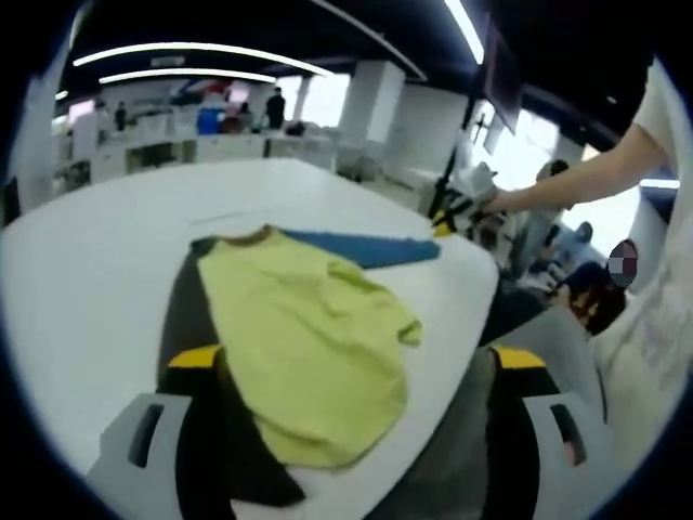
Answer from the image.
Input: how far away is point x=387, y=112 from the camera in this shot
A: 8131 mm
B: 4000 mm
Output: B
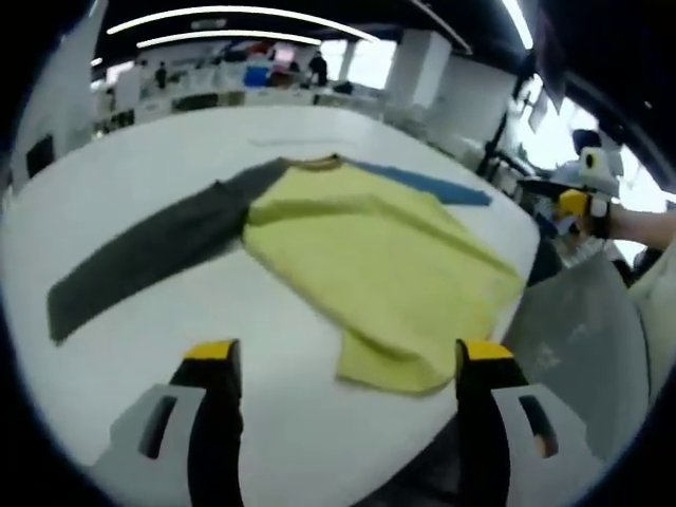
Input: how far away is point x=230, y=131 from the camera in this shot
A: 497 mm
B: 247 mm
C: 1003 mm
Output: A
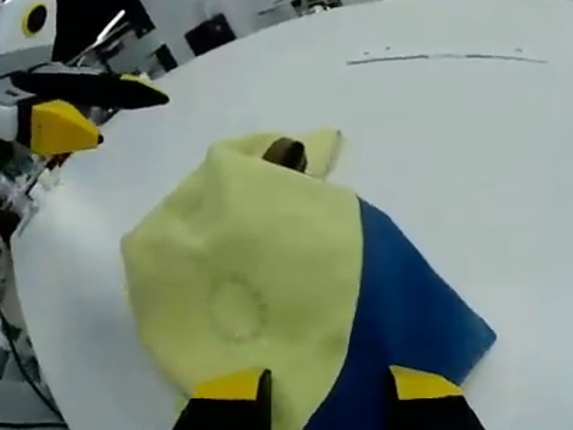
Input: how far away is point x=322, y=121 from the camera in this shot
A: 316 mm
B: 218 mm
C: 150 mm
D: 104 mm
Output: A
